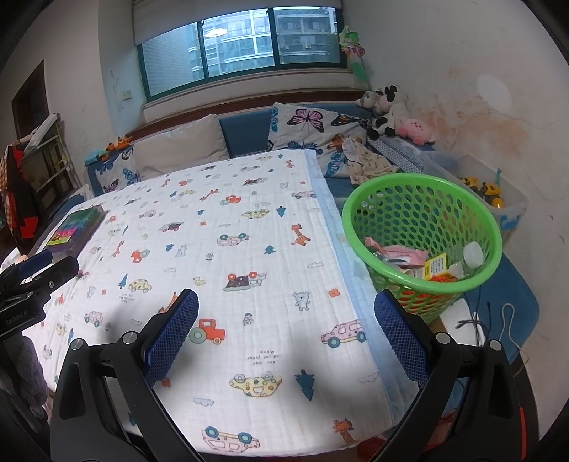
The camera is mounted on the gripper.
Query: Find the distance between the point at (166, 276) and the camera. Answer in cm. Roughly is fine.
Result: 29
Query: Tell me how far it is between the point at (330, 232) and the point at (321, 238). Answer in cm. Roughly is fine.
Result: 2
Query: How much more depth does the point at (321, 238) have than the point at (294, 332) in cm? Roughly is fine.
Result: 11
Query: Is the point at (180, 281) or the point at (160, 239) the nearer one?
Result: point at (180, 281)
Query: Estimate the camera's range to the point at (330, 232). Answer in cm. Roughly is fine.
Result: 33
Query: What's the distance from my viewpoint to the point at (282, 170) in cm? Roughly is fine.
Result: 53
